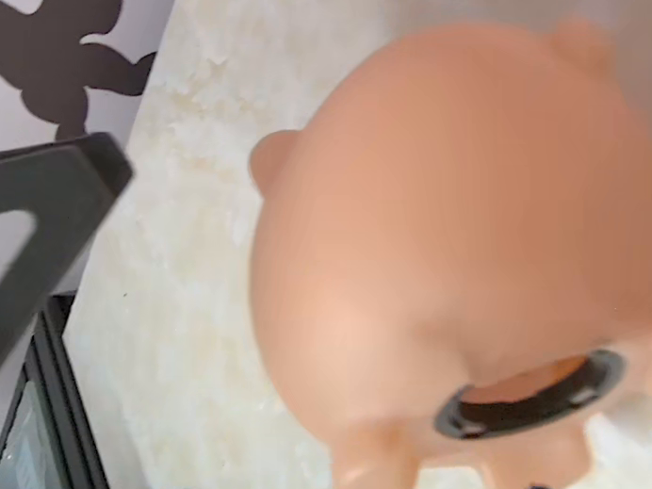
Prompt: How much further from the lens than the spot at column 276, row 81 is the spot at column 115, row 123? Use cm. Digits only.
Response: 19.3

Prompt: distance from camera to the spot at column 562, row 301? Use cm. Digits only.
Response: 12.1

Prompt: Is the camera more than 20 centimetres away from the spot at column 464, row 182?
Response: no

